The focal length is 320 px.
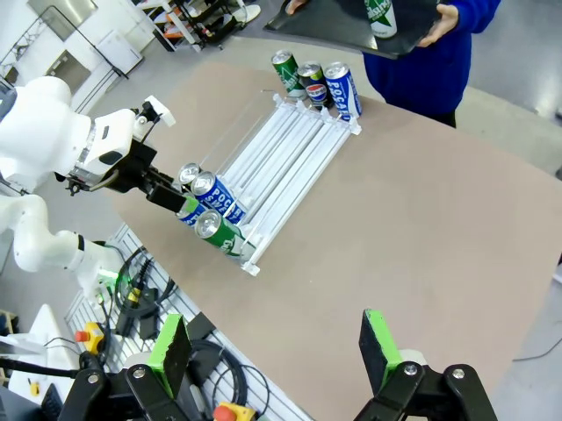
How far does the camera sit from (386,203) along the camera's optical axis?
0.56 meters

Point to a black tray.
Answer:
(335,24)

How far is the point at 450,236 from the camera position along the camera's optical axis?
0.49 m

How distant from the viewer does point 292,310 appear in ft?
1.80

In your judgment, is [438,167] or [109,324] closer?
[438,167]

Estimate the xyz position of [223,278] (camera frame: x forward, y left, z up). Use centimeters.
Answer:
(63.2, 11.8, -12.2)

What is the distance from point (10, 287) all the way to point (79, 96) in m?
2.61

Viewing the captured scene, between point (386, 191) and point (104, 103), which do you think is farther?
point (104, 103)

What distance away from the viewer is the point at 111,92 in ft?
11.46

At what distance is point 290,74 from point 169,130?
0.45 meters

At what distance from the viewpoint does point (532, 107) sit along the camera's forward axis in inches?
53.74

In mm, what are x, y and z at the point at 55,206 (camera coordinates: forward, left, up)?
(2928, 2505, 129)

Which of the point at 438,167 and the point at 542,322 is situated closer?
the point at 438,167

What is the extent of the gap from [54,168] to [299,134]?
511mm

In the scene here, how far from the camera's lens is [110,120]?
1.196 ft

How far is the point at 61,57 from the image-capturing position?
300.2 cm

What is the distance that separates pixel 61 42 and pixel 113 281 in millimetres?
3848

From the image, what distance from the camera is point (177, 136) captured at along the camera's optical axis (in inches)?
35.21

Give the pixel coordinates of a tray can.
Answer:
(379, 15)
